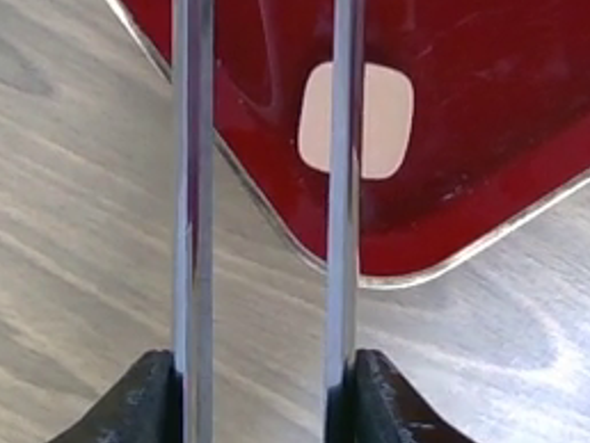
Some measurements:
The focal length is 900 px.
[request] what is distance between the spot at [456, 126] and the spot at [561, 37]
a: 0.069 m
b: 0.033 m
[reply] b: 0.033 m
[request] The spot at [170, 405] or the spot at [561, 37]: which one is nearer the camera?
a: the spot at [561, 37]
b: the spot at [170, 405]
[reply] b: the spot at [170, 405]
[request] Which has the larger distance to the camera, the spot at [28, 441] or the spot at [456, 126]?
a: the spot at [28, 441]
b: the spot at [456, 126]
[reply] a: the spot at [28, 441]
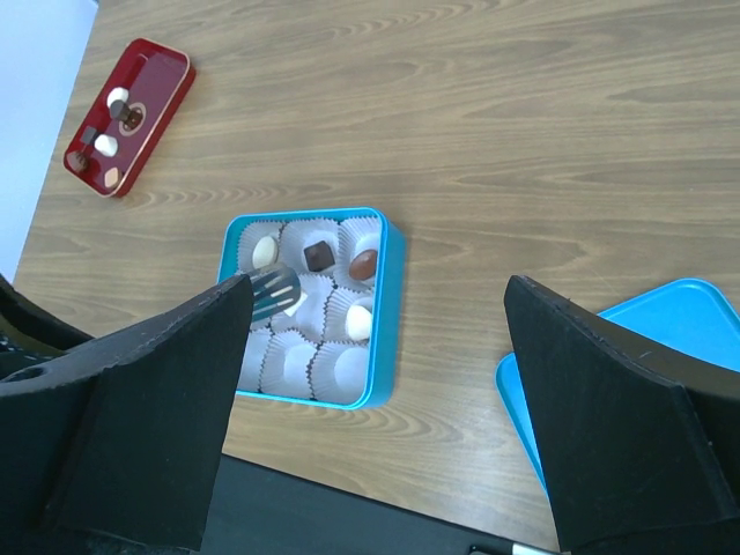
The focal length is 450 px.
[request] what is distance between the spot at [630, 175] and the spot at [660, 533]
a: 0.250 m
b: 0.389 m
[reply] b: 0.389 m
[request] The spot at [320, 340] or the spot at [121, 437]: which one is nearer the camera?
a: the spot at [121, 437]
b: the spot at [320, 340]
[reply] a: the spot at [121, 437]
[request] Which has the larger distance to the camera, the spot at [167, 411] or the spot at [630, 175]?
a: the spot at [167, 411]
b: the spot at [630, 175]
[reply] b: the spot at [630, 175]
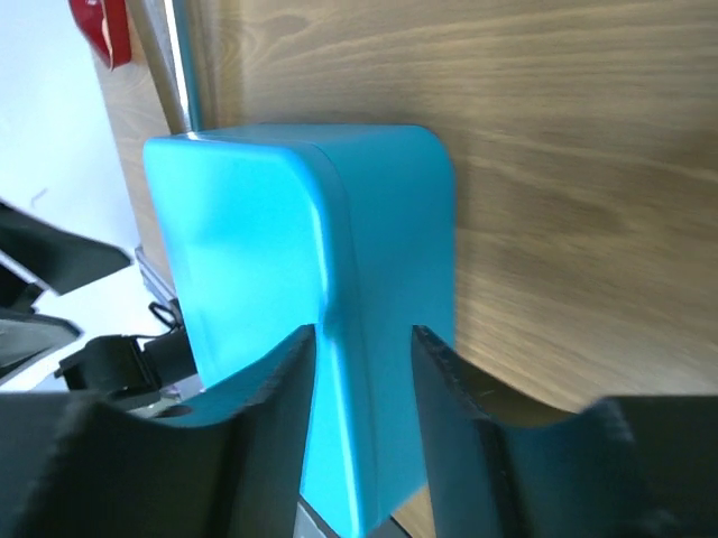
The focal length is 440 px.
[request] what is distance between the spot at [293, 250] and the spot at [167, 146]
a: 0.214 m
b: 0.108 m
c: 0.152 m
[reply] b: 0.108 m
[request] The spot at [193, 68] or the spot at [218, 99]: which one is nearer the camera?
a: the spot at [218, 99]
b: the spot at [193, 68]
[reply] b: the spot at [193, 68]
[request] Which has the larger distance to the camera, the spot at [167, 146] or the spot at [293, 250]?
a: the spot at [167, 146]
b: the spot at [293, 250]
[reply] a: the spot at [167, 146]
